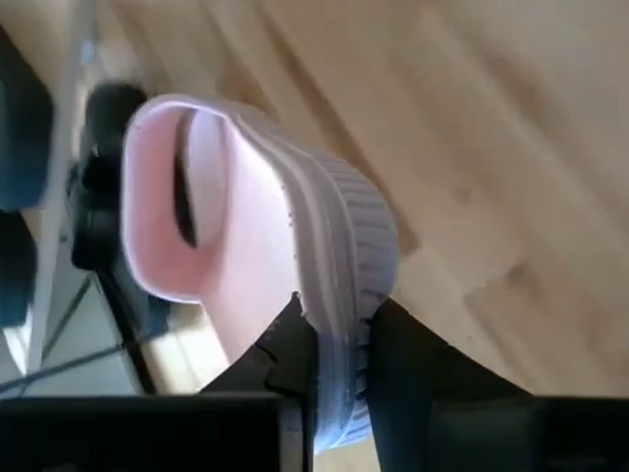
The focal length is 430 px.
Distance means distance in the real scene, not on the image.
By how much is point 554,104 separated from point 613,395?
15.4cm

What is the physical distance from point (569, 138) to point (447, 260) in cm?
9.5

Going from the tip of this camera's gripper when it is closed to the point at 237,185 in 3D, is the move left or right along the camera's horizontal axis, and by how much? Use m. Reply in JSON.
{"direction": "left", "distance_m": 0.038}

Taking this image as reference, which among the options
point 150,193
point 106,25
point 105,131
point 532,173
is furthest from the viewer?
point 106,25

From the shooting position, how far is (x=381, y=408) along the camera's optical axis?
3.24 inches

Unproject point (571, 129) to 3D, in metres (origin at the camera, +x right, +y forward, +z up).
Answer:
(0.134, 0.222, 0.056)

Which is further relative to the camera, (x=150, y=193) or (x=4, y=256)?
(x=4, y=256)

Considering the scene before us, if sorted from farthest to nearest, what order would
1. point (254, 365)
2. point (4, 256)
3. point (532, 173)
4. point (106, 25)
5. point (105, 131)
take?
1. point (106, 25)
2. point (105, 131)
3. point (4, 256)
4. point (532, 173)
5. point (254, 365)

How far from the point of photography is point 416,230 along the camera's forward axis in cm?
28.1

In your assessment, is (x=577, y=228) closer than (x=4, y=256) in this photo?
Yes

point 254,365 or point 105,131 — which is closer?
point 254,365

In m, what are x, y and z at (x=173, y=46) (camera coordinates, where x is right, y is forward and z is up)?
(-0.146, 0.435, 0.195)

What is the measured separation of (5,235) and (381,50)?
0.308 meters

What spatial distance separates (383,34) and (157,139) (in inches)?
6.93

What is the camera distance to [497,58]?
24.2 cm

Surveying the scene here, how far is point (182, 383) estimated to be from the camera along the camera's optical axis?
48.0cm

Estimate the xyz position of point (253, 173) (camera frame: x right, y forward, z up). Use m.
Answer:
(-0.022, 0.154, 0.023)

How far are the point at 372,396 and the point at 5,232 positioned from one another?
1.118 feet

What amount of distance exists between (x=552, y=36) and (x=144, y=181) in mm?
220

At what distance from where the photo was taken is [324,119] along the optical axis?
31.9cm

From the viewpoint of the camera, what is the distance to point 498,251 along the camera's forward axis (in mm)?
250

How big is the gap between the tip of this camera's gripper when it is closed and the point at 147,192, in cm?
12.4

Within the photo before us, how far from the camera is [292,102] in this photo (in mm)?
338

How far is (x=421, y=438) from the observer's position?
65 millimetres

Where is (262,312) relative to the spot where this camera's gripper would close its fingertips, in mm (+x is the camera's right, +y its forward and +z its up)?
(-27, 45, -8)

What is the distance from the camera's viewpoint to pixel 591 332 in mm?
223

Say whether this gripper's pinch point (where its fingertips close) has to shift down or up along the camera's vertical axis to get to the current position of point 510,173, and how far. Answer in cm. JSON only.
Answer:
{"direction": "up", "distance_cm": 5.5}
